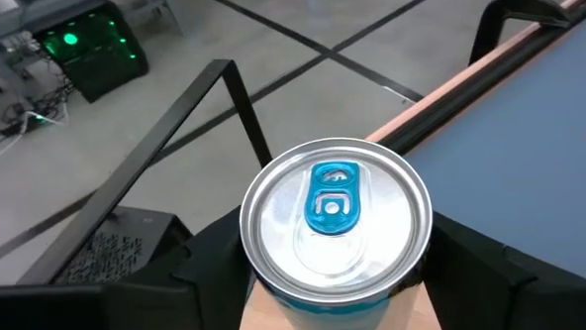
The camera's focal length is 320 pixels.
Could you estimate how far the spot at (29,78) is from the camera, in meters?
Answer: Around 2.483 meters.
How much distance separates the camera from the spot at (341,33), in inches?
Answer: Around 82.4 inches.
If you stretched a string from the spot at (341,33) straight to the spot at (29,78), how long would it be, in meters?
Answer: Around 2.376 meters.
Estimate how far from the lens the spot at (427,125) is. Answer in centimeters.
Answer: Around 34.9 centimeters.
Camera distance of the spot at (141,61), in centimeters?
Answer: Around 238.5 centimeters.
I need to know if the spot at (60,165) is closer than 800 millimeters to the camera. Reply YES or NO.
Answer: NO.
